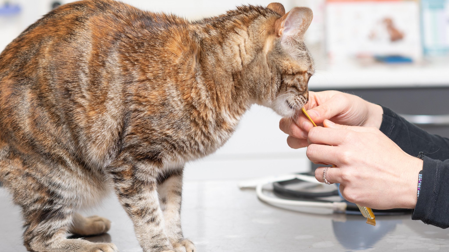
| camera depth of the spot at pixel (359, 153) | 59 cm |
| depth of the beaded bracelet | 59 cm |
| the yellow food sachet depth (from camera) | 62 cm |
| the spot at pixel (93, 152) distance to camera | 64 cm |
| the spot at pixel (287, 109) depth | 70 cm |
